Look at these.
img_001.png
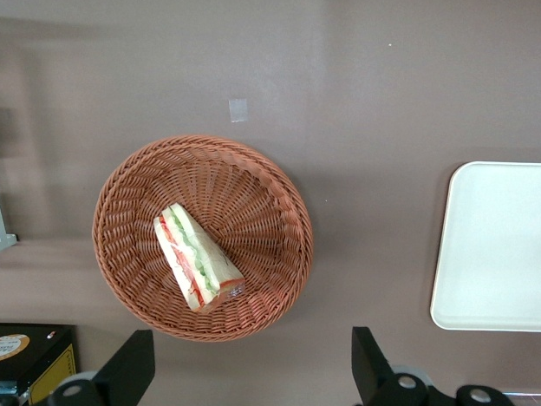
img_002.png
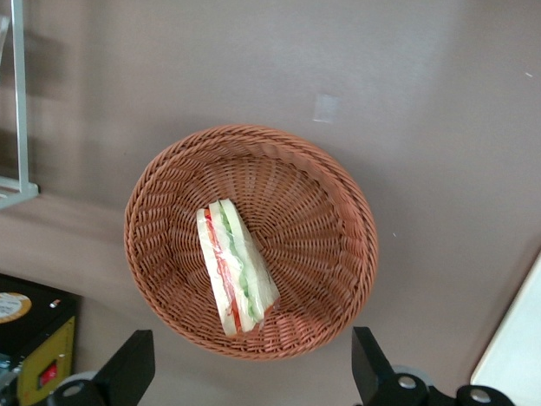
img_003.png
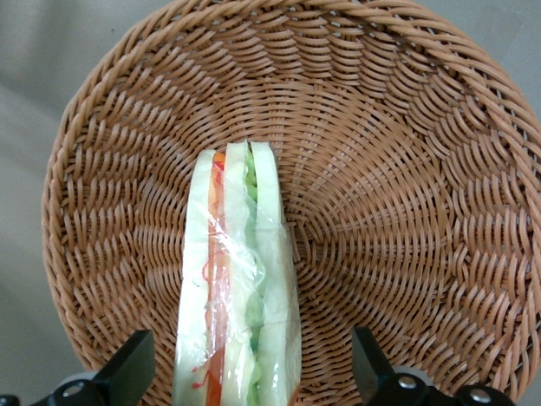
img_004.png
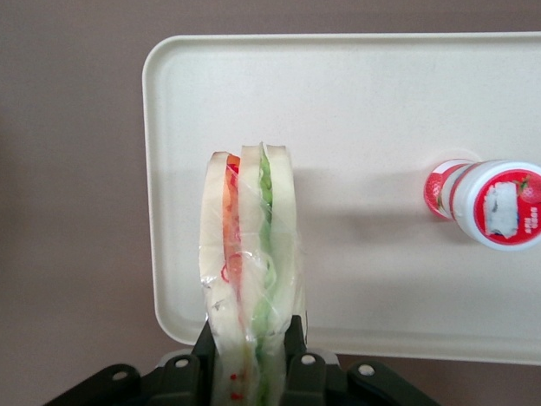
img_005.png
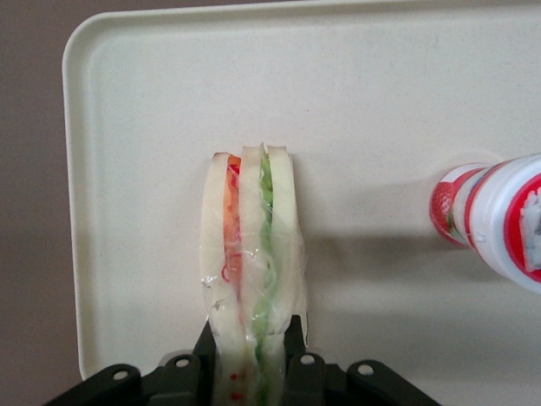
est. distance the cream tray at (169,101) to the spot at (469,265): 8.5 inches
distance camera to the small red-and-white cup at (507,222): 4.7 inches
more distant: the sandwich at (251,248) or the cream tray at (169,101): the cream tray
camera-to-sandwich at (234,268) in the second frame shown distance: 13.9 inches
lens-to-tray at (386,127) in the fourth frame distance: 10.6 inches
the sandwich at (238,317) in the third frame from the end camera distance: 5.6 inches
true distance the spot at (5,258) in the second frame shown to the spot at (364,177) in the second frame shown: 20.5 inches
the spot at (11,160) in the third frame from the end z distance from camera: 10.9 inches
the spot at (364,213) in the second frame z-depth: 14.1 inches
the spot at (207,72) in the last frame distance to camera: 8.5 inches
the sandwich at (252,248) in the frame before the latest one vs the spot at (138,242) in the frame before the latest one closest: the sandwich at (252,248) in the frame before the latest one
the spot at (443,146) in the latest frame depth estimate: 7.8 inches
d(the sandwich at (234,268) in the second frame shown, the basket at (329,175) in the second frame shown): 5.5 inches
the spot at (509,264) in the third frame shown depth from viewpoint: 6.9 inches
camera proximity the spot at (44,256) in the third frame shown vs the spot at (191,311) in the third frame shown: the spot at (191,311) in the third frame shown
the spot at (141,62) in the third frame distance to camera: 7.5 inches
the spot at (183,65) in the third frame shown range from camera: 7.9 inches
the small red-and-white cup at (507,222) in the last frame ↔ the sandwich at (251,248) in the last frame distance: 3.9 inches
